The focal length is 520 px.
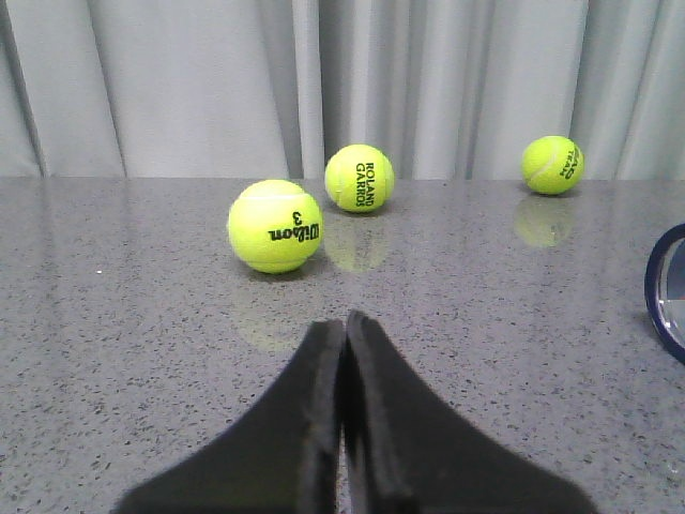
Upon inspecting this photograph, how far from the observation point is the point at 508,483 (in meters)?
0.059

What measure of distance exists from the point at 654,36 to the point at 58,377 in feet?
2.268

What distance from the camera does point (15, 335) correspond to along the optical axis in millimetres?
298

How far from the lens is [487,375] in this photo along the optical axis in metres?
0.271

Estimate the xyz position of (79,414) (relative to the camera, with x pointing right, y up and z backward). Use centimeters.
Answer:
(-11.8, -8.1, -23.7)

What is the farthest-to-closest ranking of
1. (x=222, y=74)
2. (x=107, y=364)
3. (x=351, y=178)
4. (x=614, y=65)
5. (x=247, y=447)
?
1. (x=614, y=65)
2. (x=222, y=74)
3. (x=351, y=178)
4. (x=107, y=364)
5. (x=247, y=447)

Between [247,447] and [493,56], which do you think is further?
[493,56]

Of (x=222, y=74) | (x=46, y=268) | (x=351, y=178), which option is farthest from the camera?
(x=222, y=74)

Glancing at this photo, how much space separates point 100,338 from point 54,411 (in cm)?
6.1

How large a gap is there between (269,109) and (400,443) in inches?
22.63

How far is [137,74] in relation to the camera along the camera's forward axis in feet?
1.927

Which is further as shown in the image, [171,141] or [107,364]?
[171,141]

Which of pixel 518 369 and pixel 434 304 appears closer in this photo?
pixel 518 369

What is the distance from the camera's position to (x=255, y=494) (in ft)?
0.182

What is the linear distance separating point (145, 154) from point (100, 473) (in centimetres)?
47.7

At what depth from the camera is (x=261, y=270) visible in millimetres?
368

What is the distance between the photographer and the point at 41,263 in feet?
1.279

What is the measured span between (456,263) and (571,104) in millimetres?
350

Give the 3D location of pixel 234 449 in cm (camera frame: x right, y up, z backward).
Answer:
(-1.4, -2.7, -6.7)

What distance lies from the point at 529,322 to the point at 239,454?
28.9 centimetres

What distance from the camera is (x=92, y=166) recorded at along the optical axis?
0.616 m

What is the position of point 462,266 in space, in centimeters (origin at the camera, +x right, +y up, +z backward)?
(9.1, -2.5, -40.2)

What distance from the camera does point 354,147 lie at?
1.653 ft
